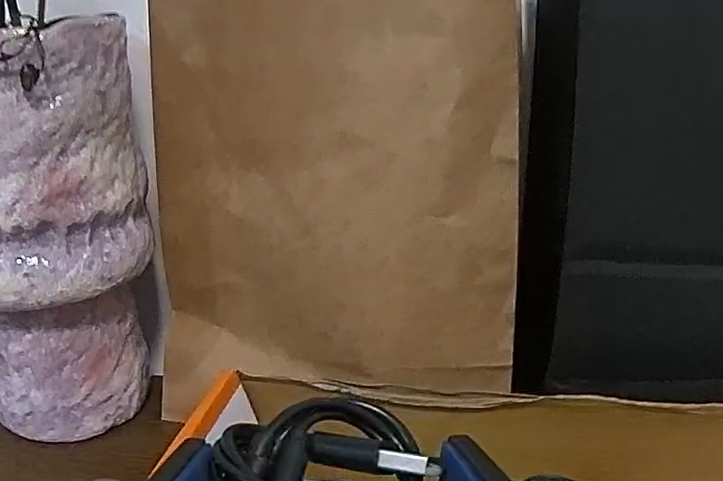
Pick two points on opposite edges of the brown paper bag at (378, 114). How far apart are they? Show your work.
Actual span ≈ 20.2 cm
Endpoints: (155, 122), (517, 110)
Apparent span = √((517 - 155)² + (122 - 110)²) = 362 px
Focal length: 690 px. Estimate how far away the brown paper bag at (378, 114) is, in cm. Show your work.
Distance = focal length · actual span / apparent span = 690 · 20.2 / 362 = 38.5 cm
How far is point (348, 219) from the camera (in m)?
0.362
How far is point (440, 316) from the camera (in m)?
0.367
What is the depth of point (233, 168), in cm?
37.4
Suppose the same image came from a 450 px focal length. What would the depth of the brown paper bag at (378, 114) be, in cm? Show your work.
Distance = focal length · actual span / apparent span = 450 · 20.2 / 362 = 25.1 cm
